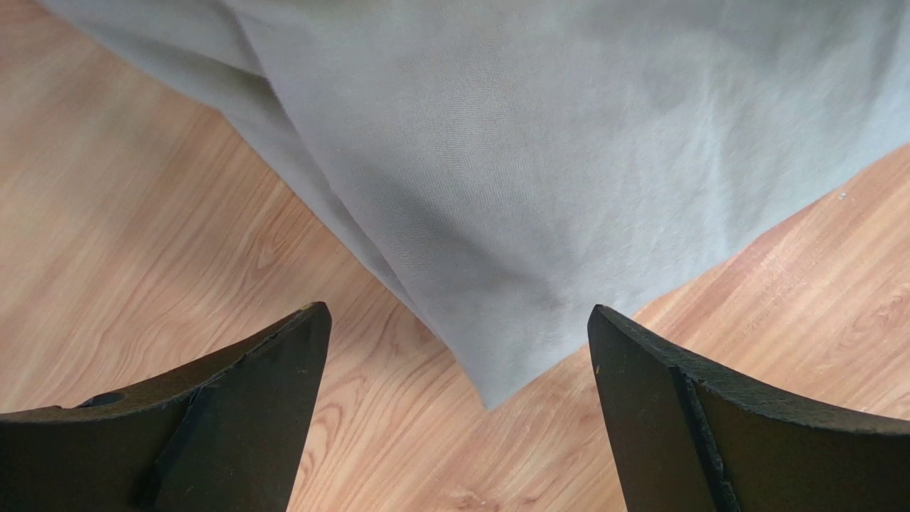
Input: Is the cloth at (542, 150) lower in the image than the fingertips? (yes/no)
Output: no
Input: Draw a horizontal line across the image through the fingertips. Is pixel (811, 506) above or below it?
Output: below
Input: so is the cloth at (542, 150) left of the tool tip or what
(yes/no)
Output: no
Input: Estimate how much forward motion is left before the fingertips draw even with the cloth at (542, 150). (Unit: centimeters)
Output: 6.0
